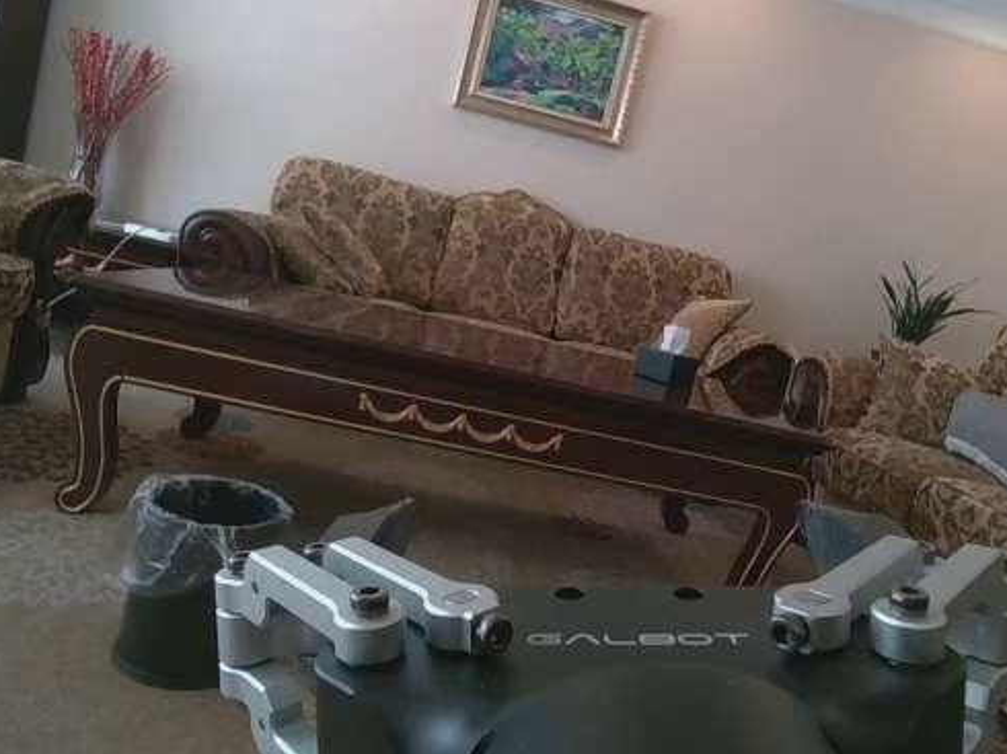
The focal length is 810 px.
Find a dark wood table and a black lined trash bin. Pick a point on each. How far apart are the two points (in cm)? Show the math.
Dark wood table: pixel (438, 391), depth ≈ 174.6 cm
Black lined trash bin: pixel (192, 576), depth ≈ 117.6 cm
Difference in the image plane ≈ 35.7 cm
Depth difference = 174.6 - 117.6 = 57.0 cm
Total distance = √(difference in the image plane² + depth difference²) = √(35.7² + 57.0²) = 67.3 cm
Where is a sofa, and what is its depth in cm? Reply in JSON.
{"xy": [479, 274], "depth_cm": 344.0}
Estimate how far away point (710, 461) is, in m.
1.832
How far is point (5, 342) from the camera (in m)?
2.143
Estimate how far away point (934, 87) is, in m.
3.904
